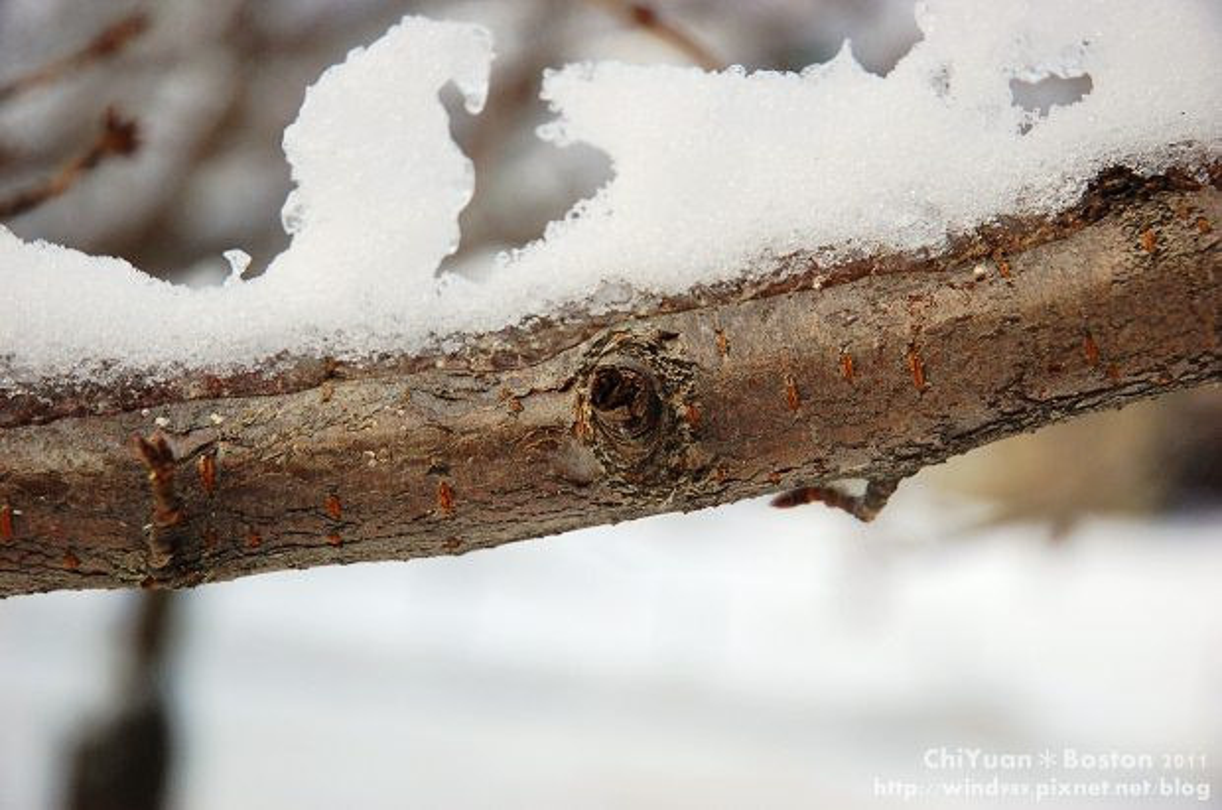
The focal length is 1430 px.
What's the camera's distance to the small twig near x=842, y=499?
roughly 10 in
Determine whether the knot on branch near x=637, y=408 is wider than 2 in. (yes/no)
no
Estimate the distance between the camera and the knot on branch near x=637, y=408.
roughly 8 in
